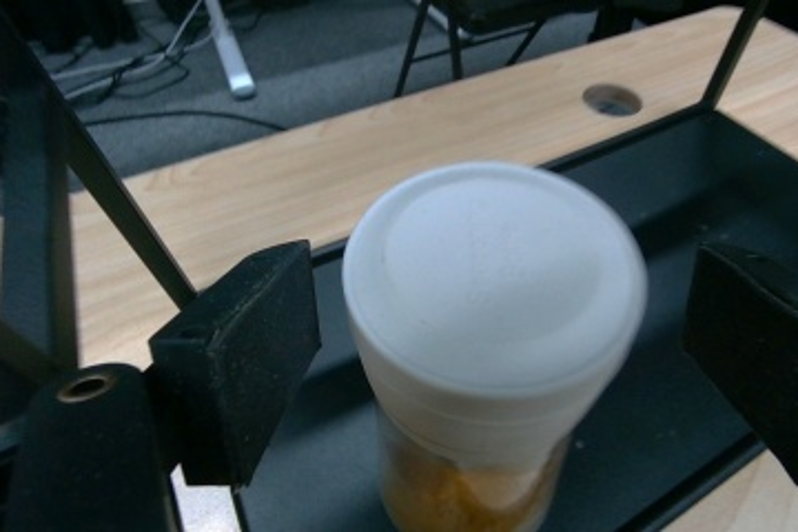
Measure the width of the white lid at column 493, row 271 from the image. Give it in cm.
Approx. 5 centimeters
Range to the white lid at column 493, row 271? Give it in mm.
Approx. 86 millimeters
